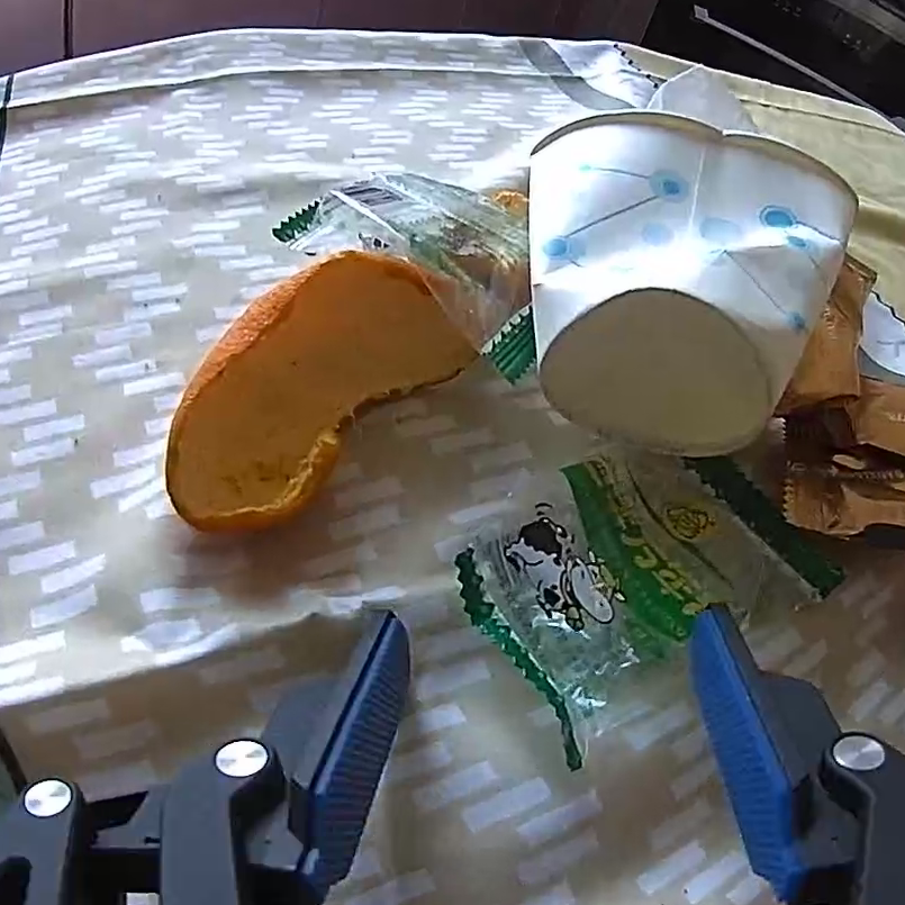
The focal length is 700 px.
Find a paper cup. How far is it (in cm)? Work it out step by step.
Location: (688, 246)
Opposite edges: (531, 248), (816, 320)
Size in pixels = √((816 − 531)² + (320 − 248)²) = 294 px
Actual size ≈ 6.4 cm
Distance = focal length × actual size ÷ size in pixels = 700 × 6.4 ÷ 294 = 15.2 cm
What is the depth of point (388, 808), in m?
0.11
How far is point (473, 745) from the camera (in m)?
0.12
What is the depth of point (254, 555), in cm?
12.8
